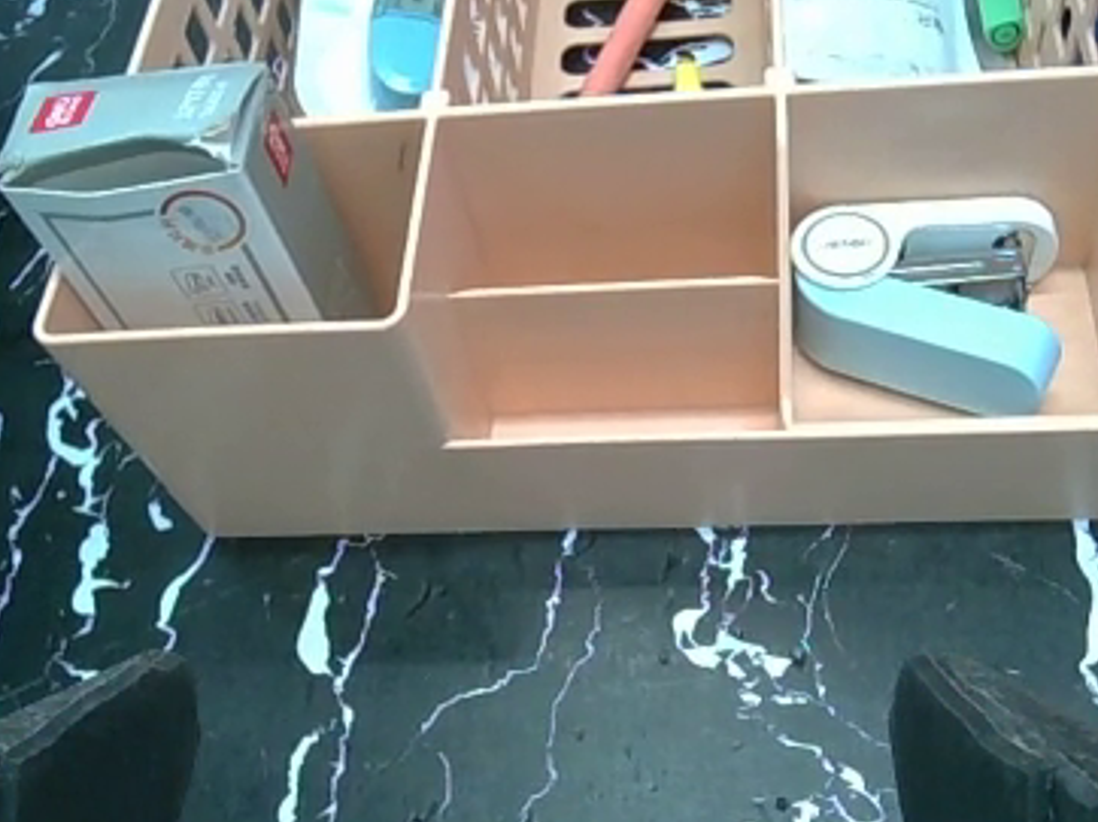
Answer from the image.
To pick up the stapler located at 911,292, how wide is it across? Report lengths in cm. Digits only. 5.7
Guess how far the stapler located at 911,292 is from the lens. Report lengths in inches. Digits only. 11.0
